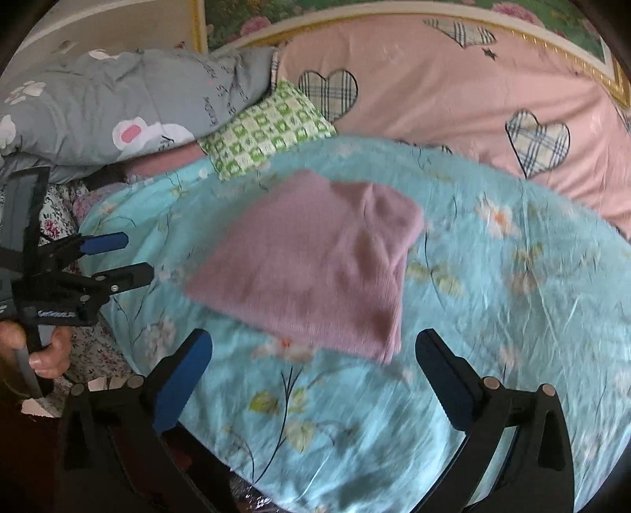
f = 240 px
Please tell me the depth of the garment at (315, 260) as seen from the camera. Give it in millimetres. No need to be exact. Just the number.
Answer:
241
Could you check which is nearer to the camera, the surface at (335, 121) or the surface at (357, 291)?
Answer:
surface at (357, 291)
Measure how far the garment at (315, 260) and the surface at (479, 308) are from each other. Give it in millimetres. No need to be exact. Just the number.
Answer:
208
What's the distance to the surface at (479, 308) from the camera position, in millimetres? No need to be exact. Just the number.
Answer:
240
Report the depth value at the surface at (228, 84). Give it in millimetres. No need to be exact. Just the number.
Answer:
551
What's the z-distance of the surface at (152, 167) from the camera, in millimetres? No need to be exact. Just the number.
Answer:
533
